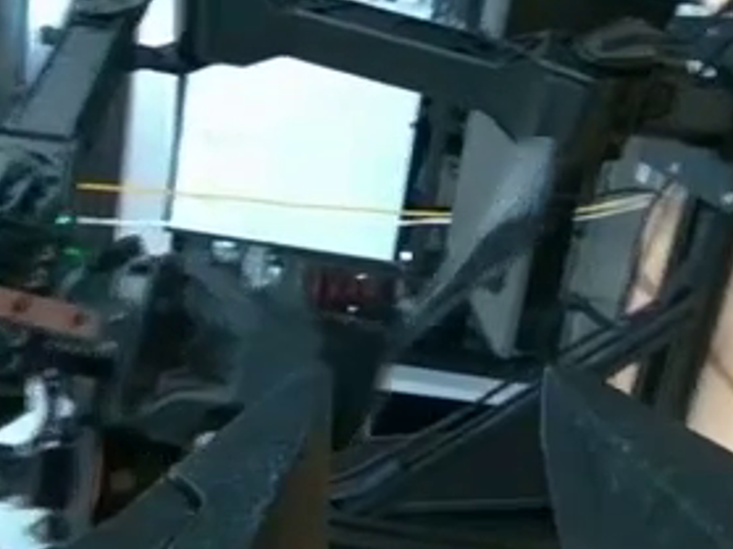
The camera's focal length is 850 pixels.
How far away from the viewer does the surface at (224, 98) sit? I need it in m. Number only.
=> 3.329
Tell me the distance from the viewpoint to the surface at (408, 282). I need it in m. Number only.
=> 3.484
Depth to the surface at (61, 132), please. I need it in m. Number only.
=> 0.442
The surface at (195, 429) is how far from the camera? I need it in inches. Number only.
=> 11.7
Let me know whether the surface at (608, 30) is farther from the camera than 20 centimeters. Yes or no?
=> yes
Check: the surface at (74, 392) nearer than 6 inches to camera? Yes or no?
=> no
